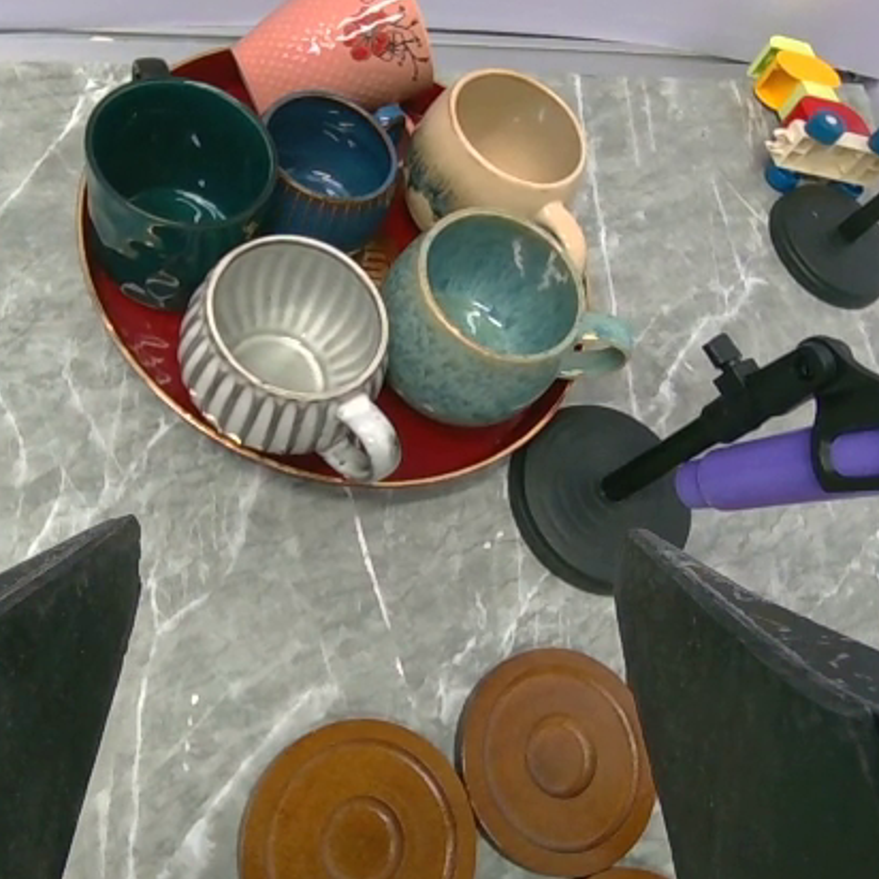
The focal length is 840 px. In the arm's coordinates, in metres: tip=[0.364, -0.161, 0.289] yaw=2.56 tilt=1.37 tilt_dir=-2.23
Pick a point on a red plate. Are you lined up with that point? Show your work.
Red plate: pixel (438, 451)
Where the gripper would land, going straight down: (202, 738)
Error right in the picture ≈ 0.108 m
Error up in the picture ≈ 0.156 m
Picture right, in the arm's axes = (cos(yaw), sin(yaw)) = (cos(2.56), sin(2.56)) = (-0.836, 0.549)
Picture up, in the arm's axes = (-sin(yaw), cos(yaw)) = (-0.549, -0.836)
Move = error right * picture right + error up * picture up = 0.108 * (-0.836, 0.549) + 0.156 * (-0.549, -0.836) = (-0.176, -0.071) m
New position = tip + move = (0.364, -0.161) + (-0.176, -0.071) = (0.188, -0.232) m
Distance to move = sqrt((-0.176)^2 + (-0.071)^2) = 0.190 m
Lined up (within 0.02 m)? 0.190 >= 0.02, so no
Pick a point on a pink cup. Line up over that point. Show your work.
Pink cup: pixel (348, 35)
Where the gripper would land, going straight down: (202, 738)
Error right in the picture ≈ 0.024 m
Error up in the picture ≈ 0.359 m
Picture right, in the arm's axes = (cos(yaw), sin(yaw)) = (cos(2.56), sin(2.56)) = (-0.836, 0.549)
Picture up, in the arm's axes = (-sin(yaw), cos(yaw)) = (-0.549, -0.836)
Move = error right * picture right + error up * picture up = 0.024 * (-0.836, 0.549) + 0.359 * (-0.549, -0.836) = (-0.217, -0.287) m
New position = tip + move = (0.364, -0.161) + (-0.217, -0.287) = (0.147, -0.448) m
Distance to move = sqrt((-0.217)^2 + (-0.287)^2) = 0.360 m
Lined up before the move (within 0.02 m)? 0.360 >= 0.02, so no
